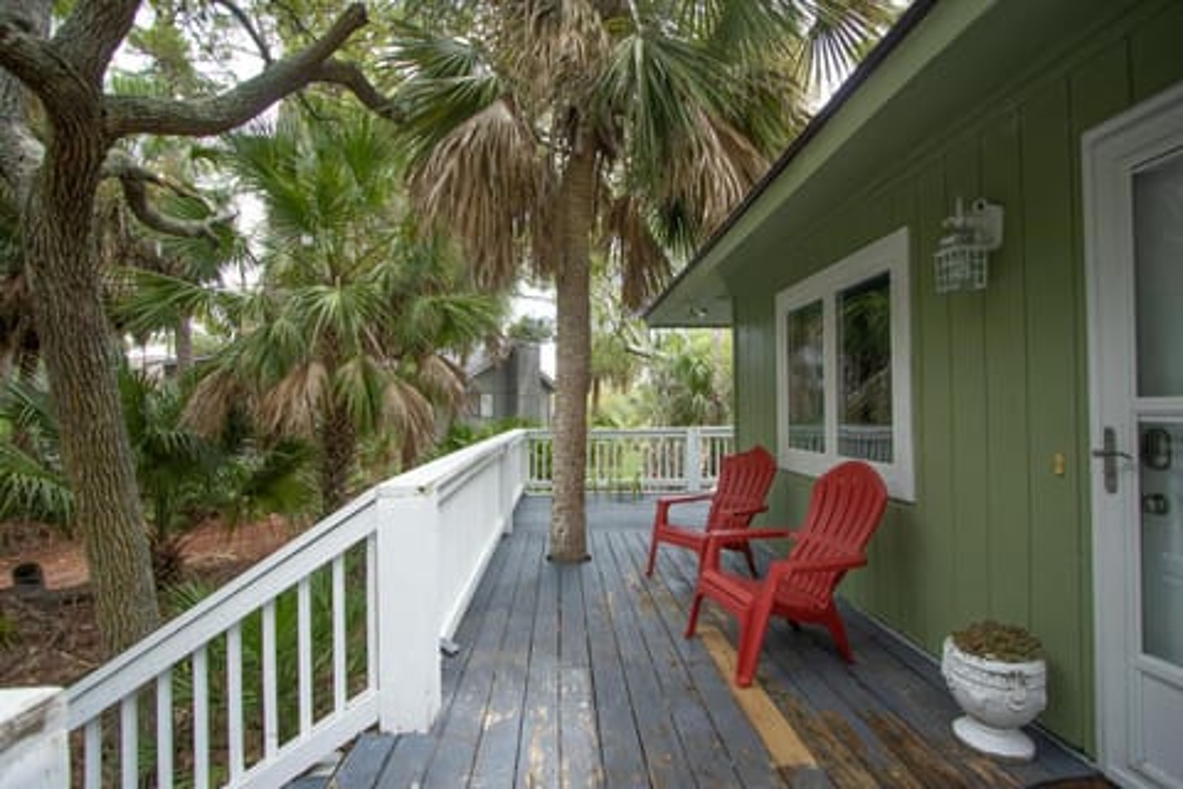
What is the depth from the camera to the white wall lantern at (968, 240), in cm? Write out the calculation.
Edges: (982, 197), (955, 292)
True size parallel to the image plane ≈ 39.0 cm
Size in the image = sqrt((982 - 955)^2 + (292 - 197)^2) = 99 px
Focal length ≈ 580 px
Distance from the camera = focal length * true size / size in the image = 580 * 39.0 / 99 = 228.5 cm
